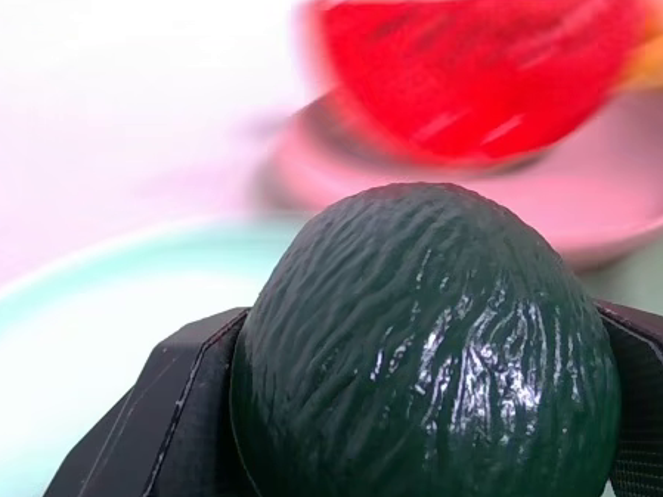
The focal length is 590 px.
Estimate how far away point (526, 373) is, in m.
0.068
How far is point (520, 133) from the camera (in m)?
0.265
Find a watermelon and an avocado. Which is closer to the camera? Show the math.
Watermelon: pixel (474, 78), depth: about 26.2 cm
Avocado: pixel (426, 394), depth: about 6.4 cm
Compare the depths: 6.4 < 26.2
Answer: avocado
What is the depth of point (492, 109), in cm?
26.4
